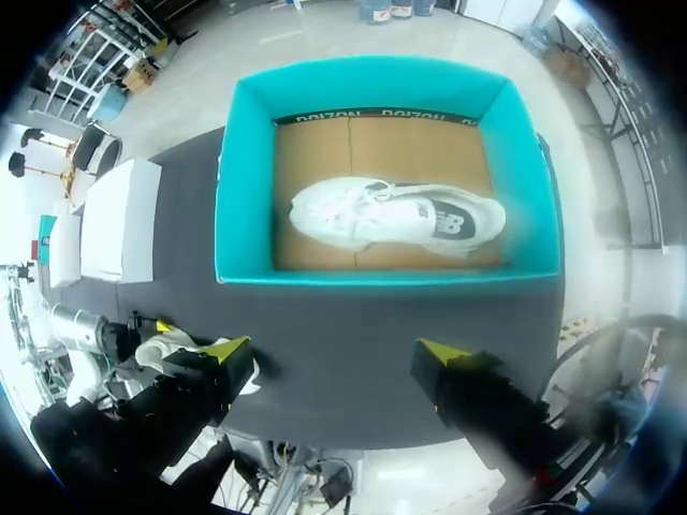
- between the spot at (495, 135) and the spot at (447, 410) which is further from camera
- the spot at (495, 135)
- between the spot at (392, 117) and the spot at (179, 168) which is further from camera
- the spot at (179, 168)
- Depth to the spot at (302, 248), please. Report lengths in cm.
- approx. 36.2 cm
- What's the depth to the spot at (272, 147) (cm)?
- approx. 36.3 cm
